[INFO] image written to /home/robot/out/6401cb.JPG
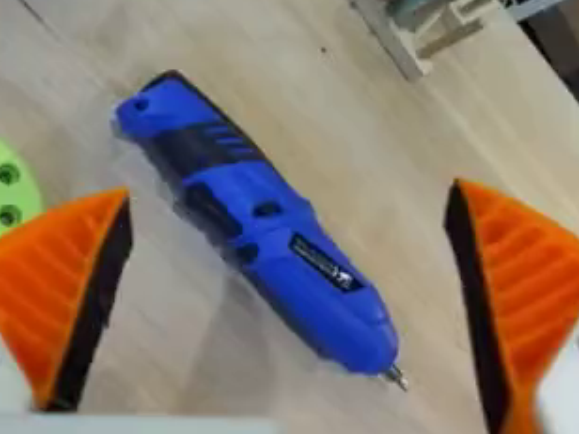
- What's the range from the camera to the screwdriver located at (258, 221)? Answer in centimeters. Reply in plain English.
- 35.5cm from the camera.
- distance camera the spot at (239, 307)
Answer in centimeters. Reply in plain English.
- Approximately 38.5cm.
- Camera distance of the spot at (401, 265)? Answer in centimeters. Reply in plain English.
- I'd say 45.6cm.
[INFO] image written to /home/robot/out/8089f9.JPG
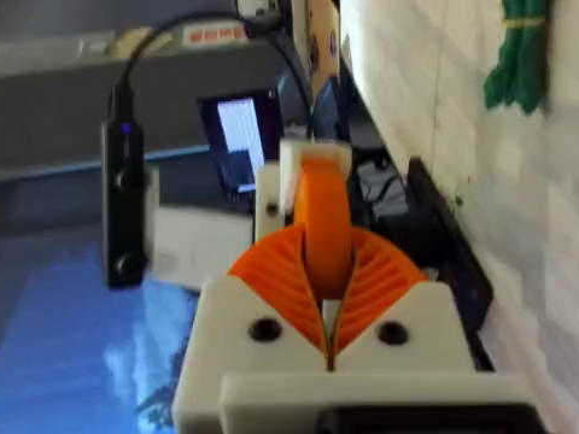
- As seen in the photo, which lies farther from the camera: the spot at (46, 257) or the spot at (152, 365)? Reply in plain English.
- The spot at (46, 257) sits farther back.
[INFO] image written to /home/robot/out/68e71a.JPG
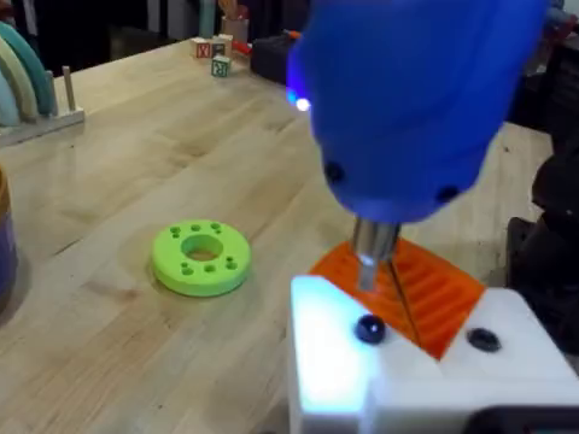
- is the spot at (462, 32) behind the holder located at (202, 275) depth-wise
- No
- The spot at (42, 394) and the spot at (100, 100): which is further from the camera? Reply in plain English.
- The spot at (100, 100), by depth.
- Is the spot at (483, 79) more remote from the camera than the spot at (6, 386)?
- No
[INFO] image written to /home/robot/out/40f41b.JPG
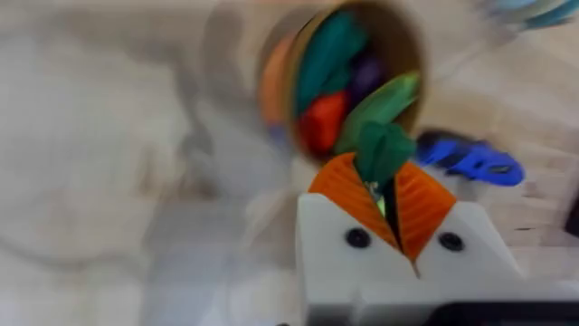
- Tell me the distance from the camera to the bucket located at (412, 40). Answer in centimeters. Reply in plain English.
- Roughly 28.1cm from the viewpoint.
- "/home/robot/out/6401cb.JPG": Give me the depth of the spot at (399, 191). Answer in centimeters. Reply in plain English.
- 46.8cm or so.
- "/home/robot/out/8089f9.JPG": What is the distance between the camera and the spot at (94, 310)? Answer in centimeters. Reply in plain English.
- I'd say 261.7cm.
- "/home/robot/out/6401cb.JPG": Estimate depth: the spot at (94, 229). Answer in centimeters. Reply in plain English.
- That's 16.2cm.
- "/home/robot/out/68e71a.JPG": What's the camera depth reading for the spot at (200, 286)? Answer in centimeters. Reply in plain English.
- Roughly 36.0cm from the viewpoint.
